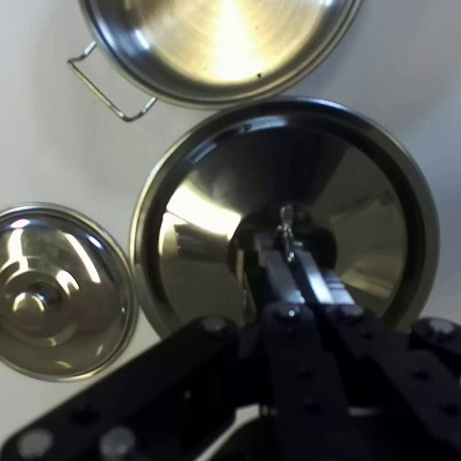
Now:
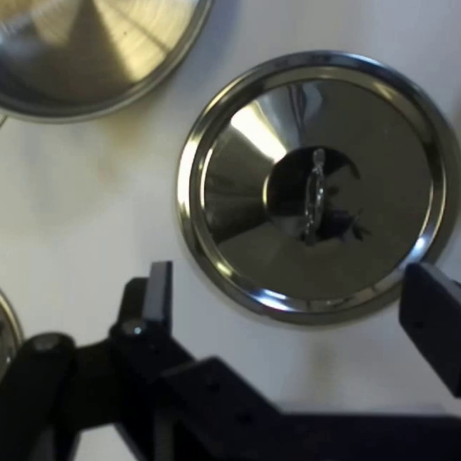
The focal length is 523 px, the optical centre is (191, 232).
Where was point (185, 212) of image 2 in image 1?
hidden
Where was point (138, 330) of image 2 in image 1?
on the gripper
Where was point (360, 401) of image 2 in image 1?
hidden
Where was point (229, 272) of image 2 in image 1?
hidden
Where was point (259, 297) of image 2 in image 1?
hidden
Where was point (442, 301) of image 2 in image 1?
on the gripper
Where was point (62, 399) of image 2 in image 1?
on the gripper
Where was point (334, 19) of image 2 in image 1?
[450, 26]
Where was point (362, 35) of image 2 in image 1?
out of view
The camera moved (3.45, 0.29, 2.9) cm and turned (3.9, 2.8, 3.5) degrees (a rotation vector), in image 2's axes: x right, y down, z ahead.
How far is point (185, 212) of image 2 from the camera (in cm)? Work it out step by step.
Same point in image 1: hidden, so can't triangulate
Estimated depth ≈ 19.7 cm
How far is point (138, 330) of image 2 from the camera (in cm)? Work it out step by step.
Same point in image 1: it moves with the camera, so can't triangulate
Estimated depth ≈ 11.9 cm
